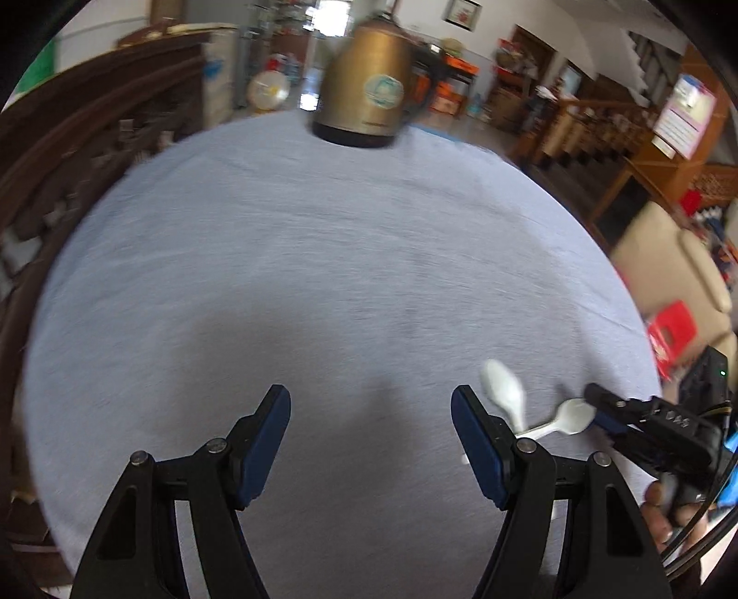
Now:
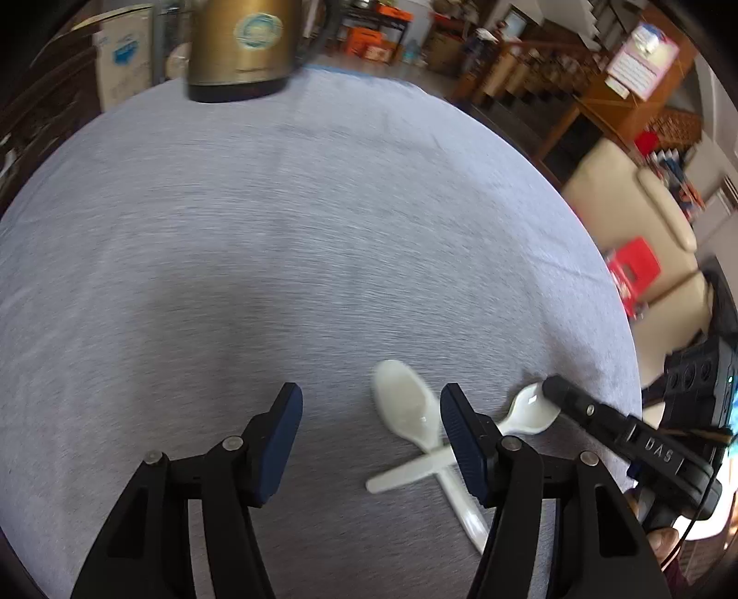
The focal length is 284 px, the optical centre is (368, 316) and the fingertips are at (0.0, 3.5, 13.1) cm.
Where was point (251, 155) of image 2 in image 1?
[387, 200]
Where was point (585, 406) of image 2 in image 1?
[615, 401]
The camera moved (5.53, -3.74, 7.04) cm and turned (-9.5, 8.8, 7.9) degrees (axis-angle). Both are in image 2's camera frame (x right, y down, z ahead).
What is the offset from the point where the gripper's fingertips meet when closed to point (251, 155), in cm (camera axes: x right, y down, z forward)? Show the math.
Same point in image 1: (387, 200)
Lens distortion: too large to triangulate
Estimated depth ≈ 19.6 cm
Right of the camera ≈ -9.8 cm
Down from the camera ≈ -13.6 cm
From the fingertips = (right, down, depth) - fingertips = (-9.8, -13.6, 19.6) - (0.0, 3.5, 13.1) = (-9.8, -17.1, 6.5) cm
Would closing now pinch that exact spot? no
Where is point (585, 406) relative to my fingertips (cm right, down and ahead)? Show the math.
Same point in image 1: (615, 401)
Lens distortion: significant, but it mostly cancels in the depth
With the camera's turn undone = (615, 401) rotated by (9.5, -8.8, -7.9) degrees = (547, 318)
Shift in y = 318 - 406 = -88 px
Pixels from centre = 318 - 316 = 2 px
Depth = (focal length · move down - pixels from centre · move ahead) / shift = (284 · (-3.74) - 2 · 7.04) / (-88) = (-1062.16 - 14.08) / (-88) = -1076.24 / (-88) = 12.2 cm
Right of the camera ≈ 12.5 cm
Down from the camera ≈ 5.2 cm
From the fingertips = (right, down, depth) - fingertips = (12.5, 5.2, 12.2) - (0.0, 3.5, 13.1) = (12.5, 1.7, -0.9) cm
Would closing now pinch that exact spot? no
